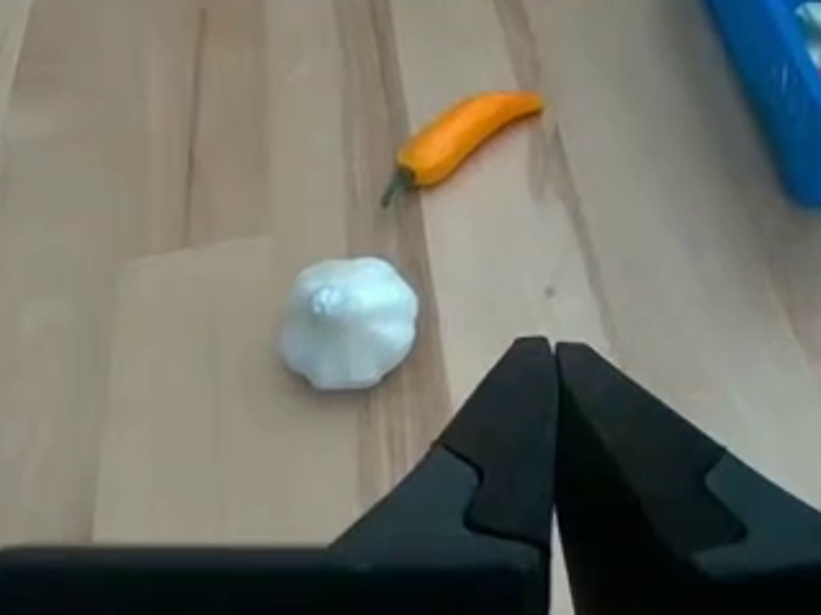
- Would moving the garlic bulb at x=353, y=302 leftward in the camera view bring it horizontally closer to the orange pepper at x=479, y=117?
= no
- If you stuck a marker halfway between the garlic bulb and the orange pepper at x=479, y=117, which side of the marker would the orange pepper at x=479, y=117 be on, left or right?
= right
